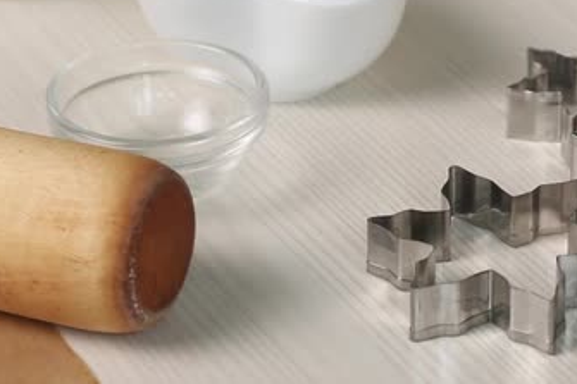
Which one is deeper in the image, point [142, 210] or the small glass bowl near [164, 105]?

small glass bowl near [164, 105]

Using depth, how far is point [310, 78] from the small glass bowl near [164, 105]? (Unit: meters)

0.045

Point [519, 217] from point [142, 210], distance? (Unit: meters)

0.117

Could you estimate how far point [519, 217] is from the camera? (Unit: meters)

0.759

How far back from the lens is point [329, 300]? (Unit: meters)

0.739

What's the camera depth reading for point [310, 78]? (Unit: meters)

0.814

